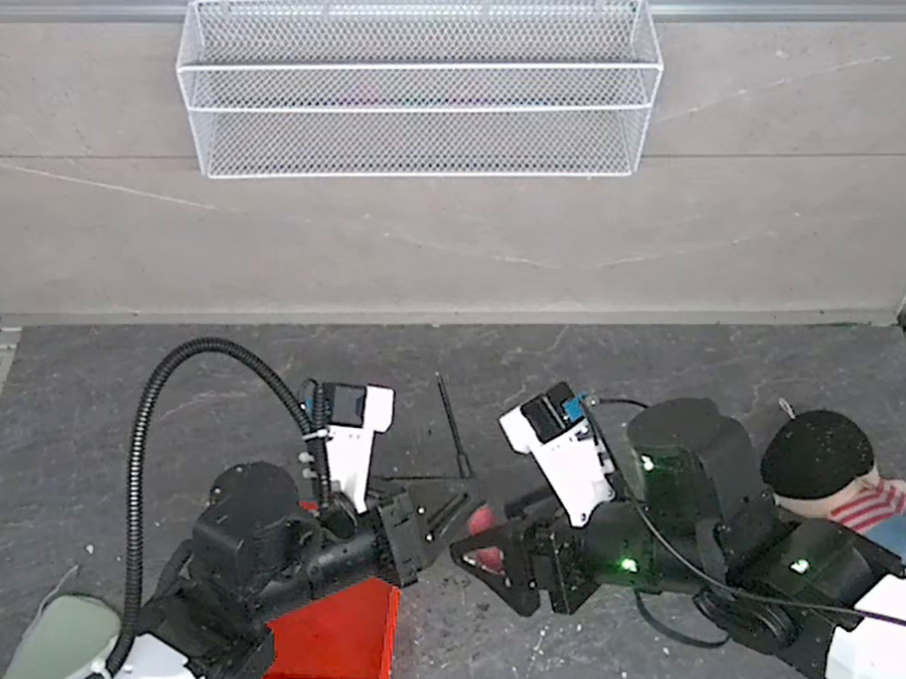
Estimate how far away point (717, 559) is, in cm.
58.1
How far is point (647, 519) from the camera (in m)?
0.65
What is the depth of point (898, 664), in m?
0.51
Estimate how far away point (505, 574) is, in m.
0.70
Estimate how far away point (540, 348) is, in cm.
121.1
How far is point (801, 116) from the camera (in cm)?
105.7
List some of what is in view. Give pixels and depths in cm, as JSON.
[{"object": "white wire mesh basket", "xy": [559, 95], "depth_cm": 90.8}]
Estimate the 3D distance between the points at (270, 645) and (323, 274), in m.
0.65
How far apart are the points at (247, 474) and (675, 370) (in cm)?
70.7
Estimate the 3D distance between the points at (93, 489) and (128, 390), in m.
0.14
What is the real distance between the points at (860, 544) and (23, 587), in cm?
79.0
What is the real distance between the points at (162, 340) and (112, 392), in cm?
10.1
